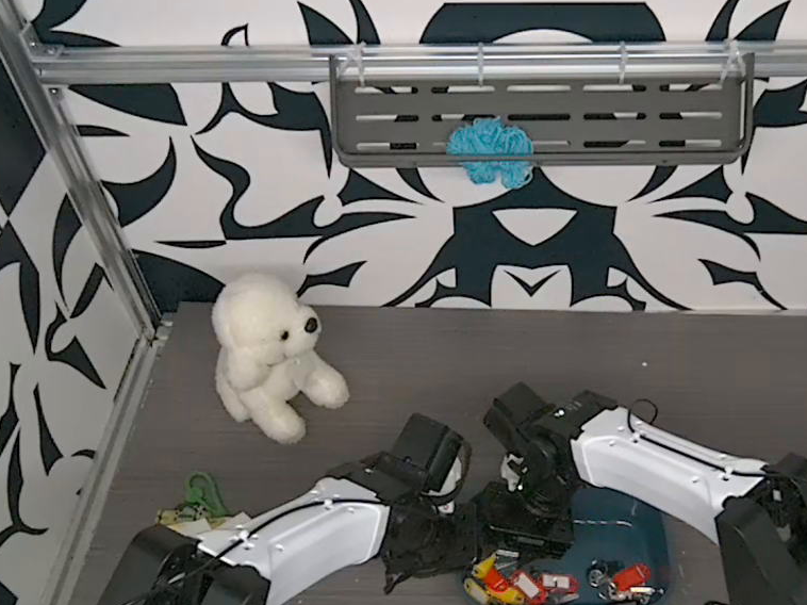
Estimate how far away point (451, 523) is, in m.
0.85
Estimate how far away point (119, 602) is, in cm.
48.9
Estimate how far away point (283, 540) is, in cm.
55.5
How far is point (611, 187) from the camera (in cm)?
111.0
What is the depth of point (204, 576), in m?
0.51
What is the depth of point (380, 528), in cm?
65.8
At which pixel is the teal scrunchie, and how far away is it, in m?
(491, 139), 0.924 m
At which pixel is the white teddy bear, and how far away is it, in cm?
(266, 337), 95.5 cm
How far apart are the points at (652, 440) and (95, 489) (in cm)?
79.1
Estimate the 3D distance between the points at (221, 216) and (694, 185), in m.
0.66
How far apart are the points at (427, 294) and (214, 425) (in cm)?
36.8
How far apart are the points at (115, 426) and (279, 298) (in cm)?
37.7
